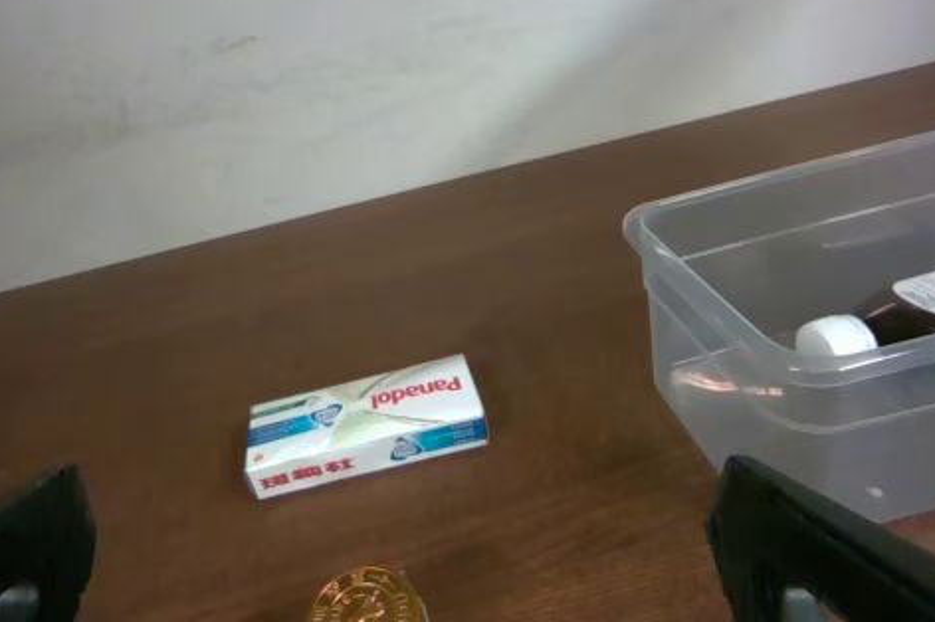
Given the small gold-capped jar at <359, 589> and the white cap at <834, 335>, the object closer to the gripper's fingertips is the small gold-capped jar.
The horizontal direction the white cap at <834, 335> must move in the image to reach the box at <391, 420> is left.
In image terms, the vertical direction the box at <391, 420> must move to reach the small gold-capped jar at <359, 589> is down.
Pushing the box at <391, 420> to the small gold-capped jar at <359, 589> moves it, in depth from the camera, closer
